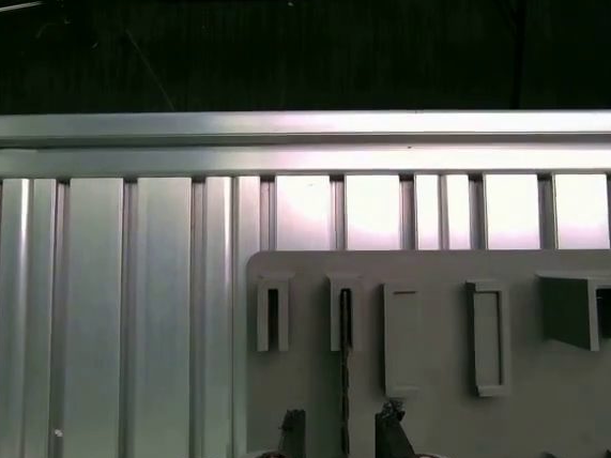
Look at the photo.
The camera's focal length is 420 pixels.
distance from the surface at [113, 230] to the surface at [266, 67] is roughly 86.8 cm
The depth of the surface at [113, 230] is 23.6 cm.
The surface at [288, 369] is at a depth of 22.8 cm.
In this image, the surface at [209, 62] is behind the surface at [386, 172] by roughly 77.3 cm.
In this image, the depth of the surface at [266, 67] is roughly 101.3 cm.
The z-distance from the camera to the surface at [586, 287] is 19.4 cm.
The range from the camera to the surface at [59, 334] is 23.3 cm.
